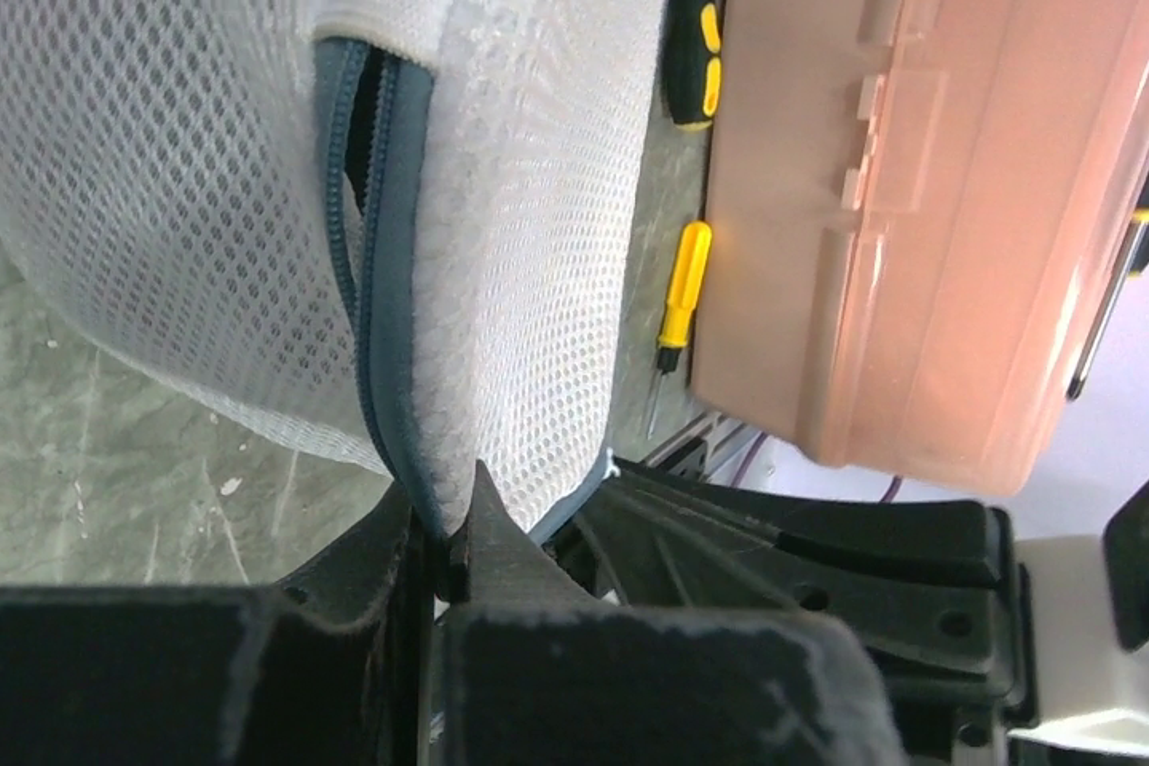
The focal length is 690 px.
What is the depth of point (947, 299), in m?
0.376
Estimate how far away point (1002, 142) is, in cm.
33.5
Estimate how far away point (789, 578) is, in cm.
19.0
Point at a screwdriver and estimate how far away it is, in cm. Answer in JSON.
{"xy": [694, 240], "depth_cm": 44.5}
